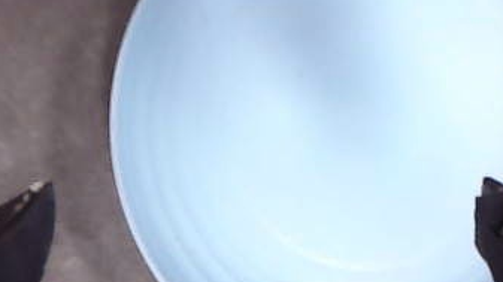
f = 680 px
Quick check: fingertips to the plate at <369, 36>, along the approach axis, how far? 156mm
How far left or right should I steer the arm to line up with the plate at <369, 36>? 43mm right
